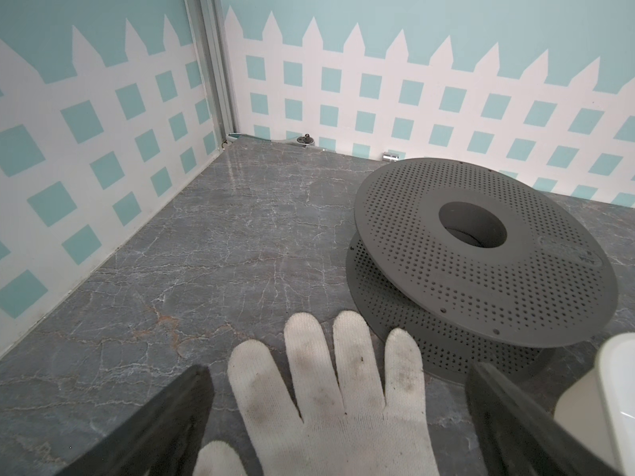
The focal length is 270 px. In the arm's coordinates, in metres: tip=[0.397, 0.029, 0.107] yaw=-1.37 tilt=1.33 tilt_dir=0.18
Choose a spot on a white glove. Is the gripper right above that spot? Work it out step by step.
White glove: pixel (346, 429)
Where the gripper would land: (323, 449)
Offset right in the picture ≈ 0.013 m
Offset up in the picture ≈ 0.011 m
Picture right, in the arm's axes = (cos(yaw), sin(yaw)) = (cos(-1.37), sin(-1.37)) = (0.199, -0.980)
Picture up, in the arm's axes = (-sin(yaw), cos(yaw)) = (0.980, 0.199)
Move = offset right · picture right + offset up · picture up = 0.013 · (0.199, -0.980) + 0.011 · (0.980, 0.199) = (0.013, -0.011) m
New position = tip + move = (0.397, 0.029) + (0.013, -0.011) = (0.410, 0.018) m
Length of the move = √(0.013² + (-0.011)²) = 0.017 m
Lined up (within 0.02 m)? 0.017 < 0.02, so yes
